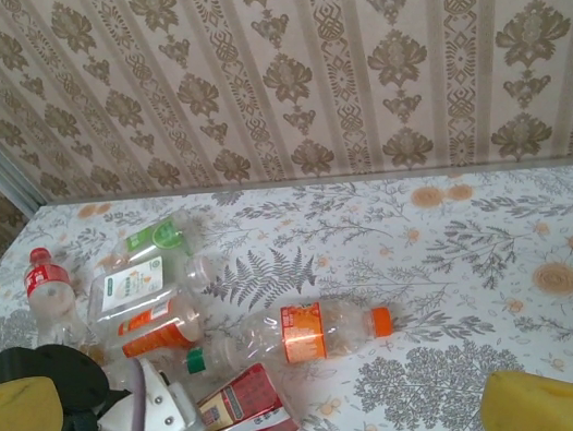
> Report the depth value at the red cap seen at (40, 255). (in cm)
It's roughly 67.9 cm from the lens.
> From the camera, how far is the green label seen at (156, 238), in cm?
Roughly 59.4 cm.
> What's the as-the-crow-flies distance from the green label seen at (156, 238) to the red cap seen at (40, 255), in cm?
About 24.0 cm apart.
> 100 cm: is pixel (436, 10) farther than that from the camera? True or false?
false
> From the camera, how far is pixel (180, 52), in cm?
About 58.4 cm.
